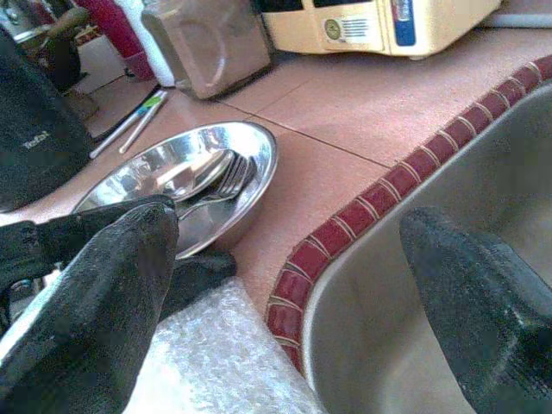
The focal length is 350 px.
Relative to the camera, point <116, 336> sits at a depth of 0.063 metres.
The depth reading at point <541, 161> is 0.270 metres.
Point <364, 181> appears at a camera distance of 0.224 metres.
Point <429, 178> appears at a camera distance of 0.223 metres.
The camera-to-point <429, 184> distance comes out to 0.223 metres.
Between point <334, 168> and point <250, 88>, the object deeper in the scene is point <250, 88>.
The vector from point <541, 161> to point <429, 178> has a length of 0.122 metres.
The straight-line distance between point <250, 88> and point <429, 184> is 0.260 metres.
